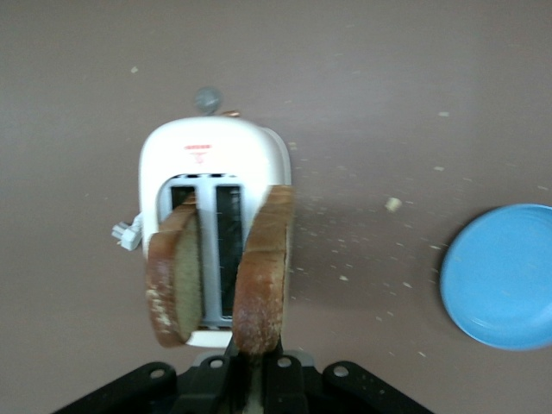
[request] Given pixel <372, 352> and the held slice, return the one closer to the camera.
[reply] the held slice
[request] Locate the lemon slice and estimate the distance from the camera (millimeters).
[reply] no lemon slice visible
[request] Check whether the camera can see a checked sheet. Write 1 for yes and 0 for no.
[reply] 0
[request] Camera distance of pixel <243, 323>? A rough figure will do.
[reply] roughly 129 millimeters
[request] I'd like the distance from the camera to the toaster. A rough figure will do.
[reply] roughly 291 millimeters
[request] I need to know which is nearer the camera, pixel <202, 210> or pixel <179, 306>.
[reply] pixel <179, 306>
